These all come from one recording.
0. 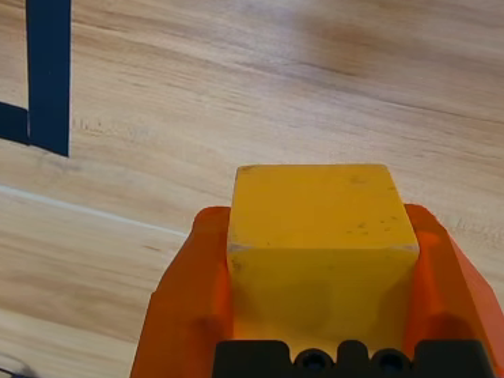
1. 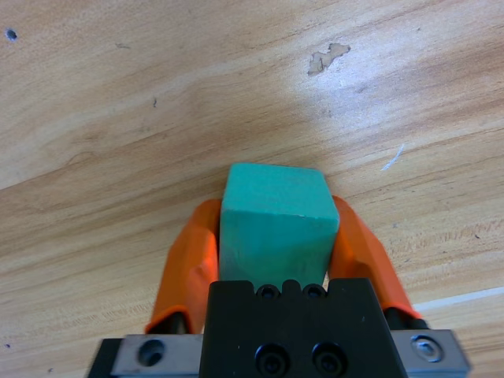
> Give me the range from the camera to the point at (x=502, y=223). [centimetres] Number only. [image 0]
24.3
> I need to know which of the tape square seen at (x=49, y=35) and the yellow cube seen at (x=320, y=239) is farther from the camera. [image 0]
tape square
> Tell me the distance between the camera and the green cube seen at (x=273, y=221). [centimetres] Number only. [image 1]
10.7
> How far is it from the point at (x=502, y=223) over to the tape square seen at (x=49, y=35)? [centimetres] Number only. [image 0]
22.2
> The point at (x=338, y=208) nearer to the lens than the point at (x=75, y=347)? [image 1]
Yes.
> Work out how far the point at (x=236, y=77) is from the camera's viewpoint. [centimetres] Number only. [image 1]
12.3
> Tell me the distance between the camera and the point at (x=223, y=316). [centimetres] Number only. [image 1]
6.9
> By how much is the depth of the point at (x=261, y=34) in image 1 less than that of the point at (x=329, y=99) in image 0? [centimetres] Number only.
11.4
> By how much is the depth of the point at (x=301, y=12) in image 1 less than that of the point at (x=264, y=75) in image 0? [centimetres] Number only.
11.8
